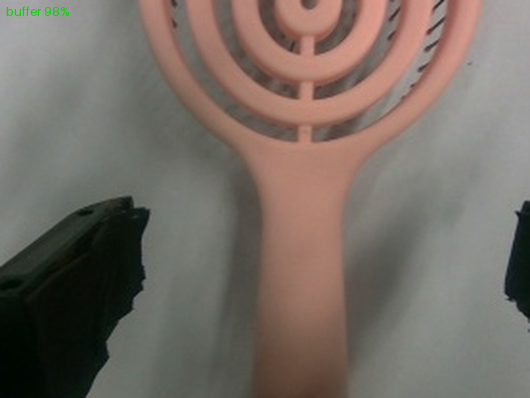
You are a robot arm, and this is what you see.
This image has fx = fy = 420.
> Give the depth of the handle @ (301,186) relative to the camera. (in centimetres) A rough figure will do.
9 cm.
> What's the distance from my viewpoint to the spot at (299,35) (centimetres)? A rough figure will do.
9 cm.
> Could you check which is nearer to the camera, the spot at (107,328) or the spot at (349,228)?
The spot at (107,328).
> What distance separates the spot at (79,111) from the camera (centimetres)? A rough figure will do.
13 cm.
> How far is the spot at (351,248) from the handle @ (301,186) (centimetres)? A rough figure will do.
4 cm.
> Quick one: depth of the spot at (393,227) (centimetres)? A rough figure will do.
12 cm.
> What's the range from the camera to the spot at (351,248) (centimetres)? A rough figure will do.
12 cm.
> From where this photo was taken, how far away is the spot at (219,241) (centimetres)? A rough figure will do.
13 cm.
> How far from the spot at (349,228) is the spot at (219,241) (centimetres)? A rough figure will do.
4 cm.
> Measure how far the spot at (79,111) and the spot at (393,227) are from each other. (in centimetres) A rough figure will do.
10 cm.
